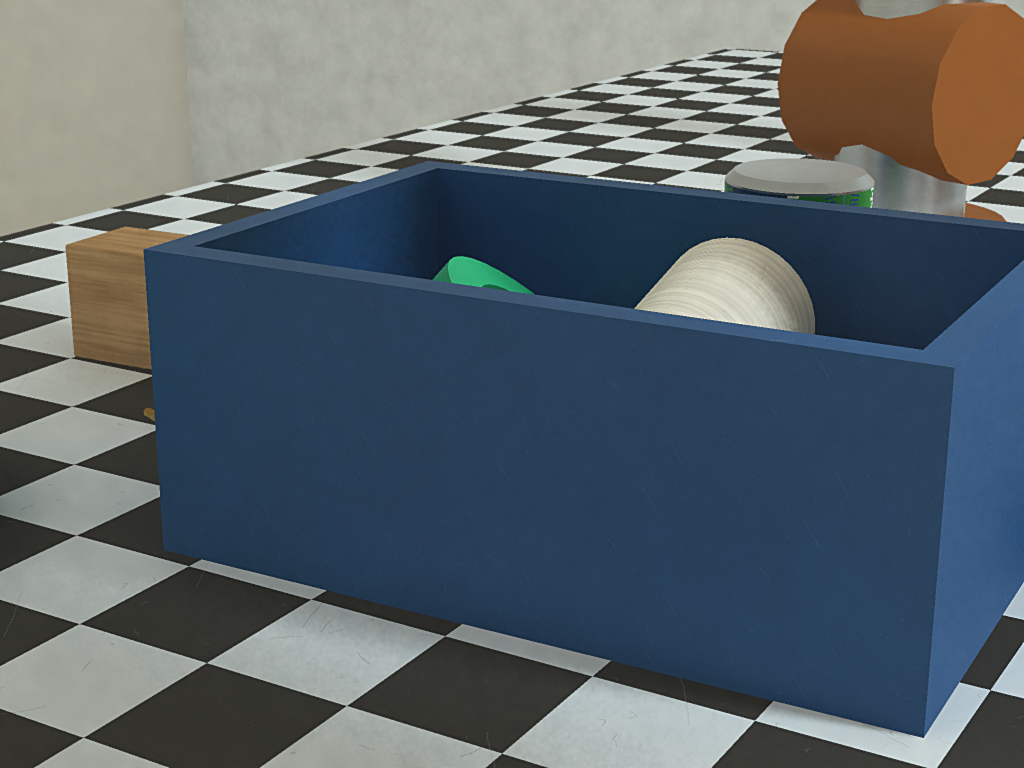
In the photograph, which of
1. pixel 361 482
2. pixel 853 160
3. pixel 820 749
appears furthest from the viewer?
pixel 853 160

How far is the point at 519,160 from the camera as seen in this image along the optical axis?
4.749 feet

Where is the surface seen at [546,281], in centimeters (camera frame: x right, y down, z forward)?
(1.5, -4.6, 77.1)

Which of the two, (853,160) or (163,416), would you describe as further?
(853,160)

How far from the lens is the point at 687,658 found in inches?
22.28

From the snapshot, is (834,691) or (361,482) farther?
(361,482)

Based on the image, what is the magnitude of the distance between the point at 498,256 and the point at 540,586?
231mm

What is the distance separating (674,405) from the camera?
543mm

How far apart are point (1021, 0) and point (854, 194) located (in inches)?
102.52

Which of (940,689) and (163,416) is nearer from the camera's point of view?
(940,689)

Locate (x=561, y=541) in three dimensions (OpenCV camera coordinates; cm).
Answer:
(1.7, 5.3, 57.8)

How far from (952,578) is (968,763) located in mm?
56

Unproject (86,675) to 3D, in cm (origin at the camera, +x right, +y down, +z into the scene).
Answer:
(-14.1, 9.7, 57.1)

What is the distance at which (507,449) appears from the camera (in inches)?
22.76

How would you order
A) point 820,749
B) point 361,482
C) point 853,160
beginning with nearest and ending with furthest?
1. point 820,749
2. point 361,482
3. point 853,160

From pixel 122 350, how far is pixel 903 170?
472 mm

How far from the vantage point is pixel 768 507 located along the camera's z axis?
1.759ft

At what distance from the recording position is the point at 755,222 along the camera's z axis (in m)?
0.714

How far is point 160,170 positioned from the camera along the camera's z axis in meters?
4.180

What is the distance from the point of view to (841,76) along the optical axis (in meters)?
1.029

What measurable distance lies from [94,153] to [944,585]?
3.672m

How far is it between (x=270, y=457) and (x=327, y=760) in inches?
5.69

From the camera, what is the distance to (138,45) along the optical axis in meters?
4.047
